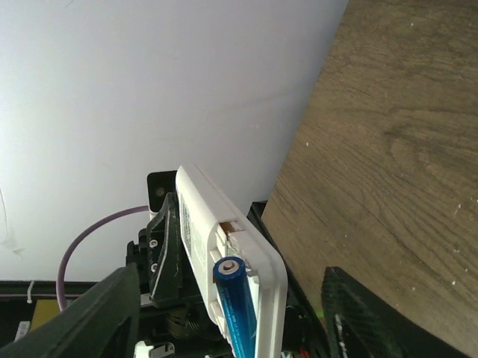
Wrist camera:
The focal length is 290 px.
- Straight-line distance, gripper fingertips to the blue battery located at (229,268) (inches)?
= 0.3
